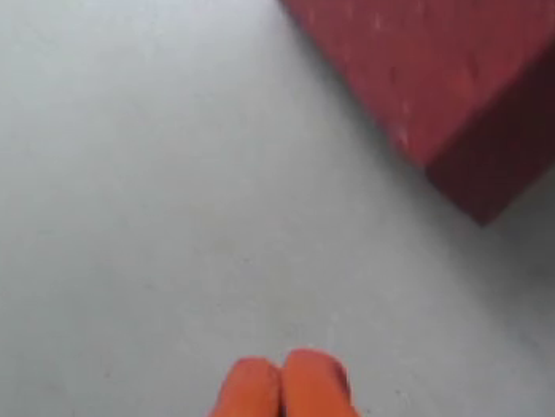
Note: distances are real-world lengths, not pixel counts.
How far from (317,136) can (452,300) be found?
0.07m

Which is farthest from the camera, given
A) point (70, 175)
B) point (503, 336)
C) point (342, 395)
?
point (70, 175)

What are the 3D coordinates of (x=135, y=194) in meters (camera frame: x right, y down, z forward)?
(-0.050, -0.005, 0.277)

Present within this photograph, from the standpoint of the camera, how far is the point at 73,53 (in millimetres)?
291

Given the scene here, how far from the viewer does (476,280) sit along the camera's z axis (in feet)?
0.79

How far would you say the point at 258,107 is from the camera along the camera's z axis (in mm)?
267

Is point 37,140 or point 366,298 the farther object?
point 37,140

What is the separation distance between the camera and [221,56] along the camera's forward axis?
10.76 inches

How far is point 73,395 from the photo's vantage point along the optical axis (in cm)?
27.4

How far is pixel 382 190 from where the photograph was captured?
0.25 metres

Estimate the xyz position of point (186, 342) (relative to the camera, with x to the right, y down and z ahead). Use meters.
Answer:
(-0.030, 0.045, 0.265)

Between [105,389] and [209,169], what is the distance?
83mm

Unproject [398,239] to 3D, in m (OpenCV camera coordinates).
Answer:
(0.039, 0.010, 0.249)

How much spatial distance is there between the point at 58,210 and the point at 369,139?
116 millimetres

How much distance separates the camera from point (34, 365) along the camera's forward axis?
0.28 metres

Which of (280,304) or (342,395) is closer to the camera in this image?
(342,395)

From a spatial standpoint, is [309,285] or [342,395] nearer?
[342,395]

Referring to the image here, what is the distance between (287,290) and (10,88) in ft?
0.43

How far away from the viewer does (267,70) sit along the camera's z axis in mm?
268

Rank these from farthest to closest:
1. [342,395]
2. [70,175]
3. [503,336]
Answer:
[70,175]
[503,336]
[342,395]

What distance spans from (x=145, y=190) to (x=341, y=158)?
0.231ft

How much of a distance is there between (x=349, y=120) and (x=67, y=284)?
0.12 meters

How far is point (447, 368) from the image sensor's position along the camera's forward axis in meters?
0.24
